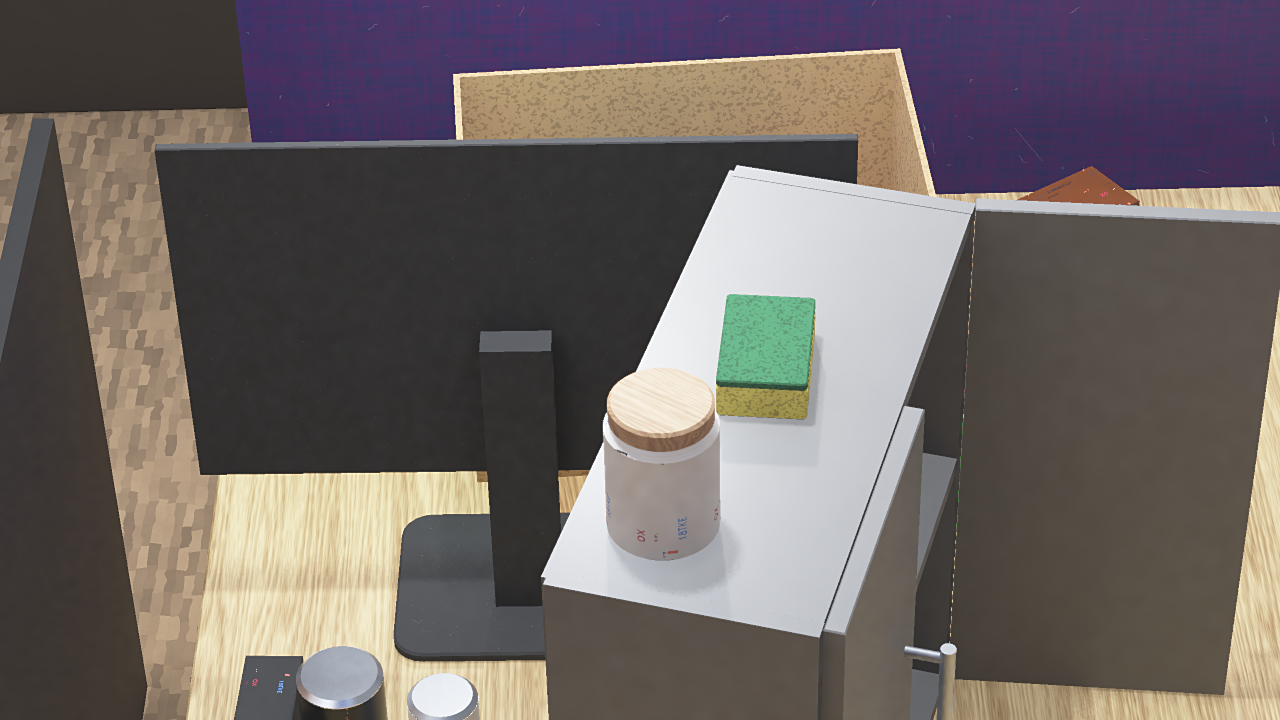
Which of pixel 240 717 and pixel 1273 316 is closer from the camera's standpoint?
pixel 1273 316

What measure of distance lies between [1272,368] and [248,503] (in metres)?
0.913

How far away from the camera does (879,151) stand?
2936 millimetres

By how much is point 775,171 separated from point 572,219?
18.3cm

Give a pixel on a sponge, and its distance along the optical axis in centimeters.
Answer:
(765,356), 209.7 centimeters

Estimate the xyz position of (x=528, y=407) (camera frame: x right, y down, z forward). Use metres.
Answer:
(-0.087, 0.037, 2.493)

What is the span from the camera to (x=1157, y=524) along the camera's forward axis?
2.438 m

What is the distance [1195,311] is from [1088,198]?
52.7 cm

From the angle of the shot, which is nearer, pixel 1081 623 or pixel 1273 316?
pixel 1273 316

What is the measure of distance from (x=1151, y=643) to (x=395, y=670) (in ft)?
1.980

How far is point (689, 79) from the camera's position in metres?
2.870

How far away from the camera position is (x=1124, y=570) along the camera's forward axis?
2472 mm

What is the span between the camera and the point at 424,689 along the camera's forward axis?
2.384m

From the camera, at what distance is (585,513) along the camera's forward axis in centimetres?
202.9

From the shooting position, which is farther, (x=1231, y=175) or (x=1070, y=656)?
(x=1231, y=175)

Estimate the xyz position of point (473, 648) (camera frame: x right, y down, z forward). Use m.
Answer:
(-0.134, 0.233, 2.592)

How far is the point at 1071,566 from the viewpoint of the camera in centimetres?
247.5

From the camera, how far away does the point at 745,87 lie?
2.880 meters

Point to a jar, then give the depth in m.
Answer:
(662, 464), 1.935 m
